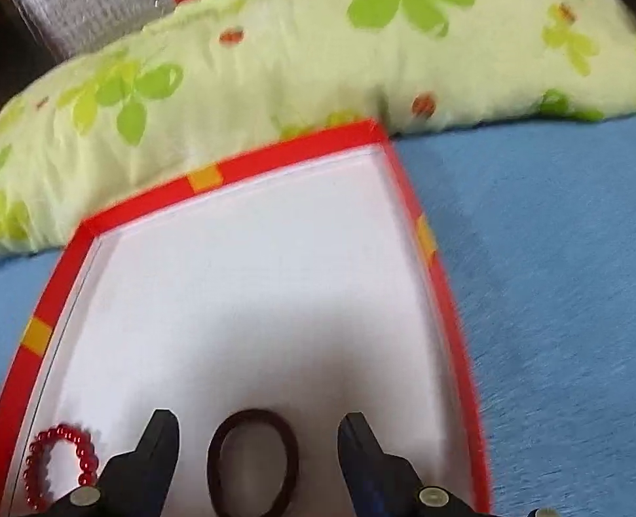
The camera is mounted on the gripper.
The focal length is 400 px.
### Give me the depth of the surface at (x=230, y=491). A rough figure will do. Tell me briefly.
6 inches or so.

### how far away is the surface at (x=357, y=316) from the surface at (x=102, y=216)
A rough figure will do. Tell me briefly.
approx 10 inches

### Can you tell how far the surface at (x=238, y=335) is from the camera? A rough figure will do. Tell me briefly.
Maybe 8 inches.

